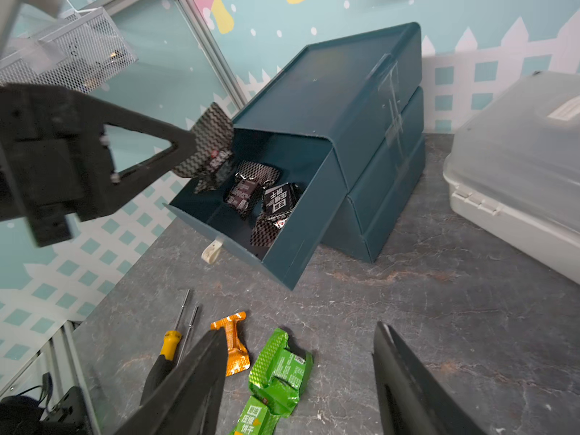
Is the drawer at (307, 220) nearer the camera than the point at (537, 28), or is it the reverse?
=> The drawer at (307, 220).
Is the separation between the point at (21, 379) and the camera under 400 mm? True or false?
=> False.
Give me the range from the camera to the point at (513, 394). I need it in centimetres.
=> 23.7 cm.
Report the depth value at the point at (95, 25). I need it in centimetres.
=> 42.2 cm.
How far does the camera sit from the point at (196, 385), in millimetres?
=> 69 mm.
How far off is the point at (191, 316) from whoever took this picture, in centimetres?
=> 46.5 cm.
